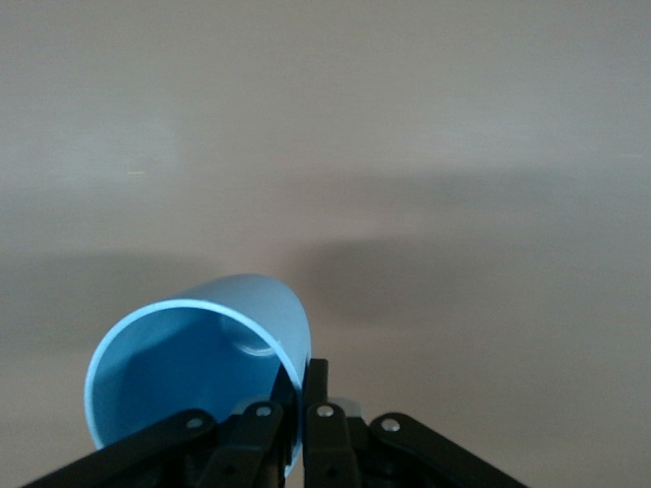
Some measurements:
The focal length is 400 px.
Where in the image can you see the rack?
I'd need a view that shows the rack, and this one doesn't.

For the spot at pixel (69, 470) and the spot at pixel (363, 273), whose distance to the camera is larger?
The spot at pixel (363, 273)

What's the z-distance of the spot at pixel (254, 256) from the camera in centimeters? Round it.
About 33 centimetres

Kindly provide the distance between the cup at (198, 371) and the spot at pixel (167, 443). Use centimeters. Round it.
About 10 centimetres

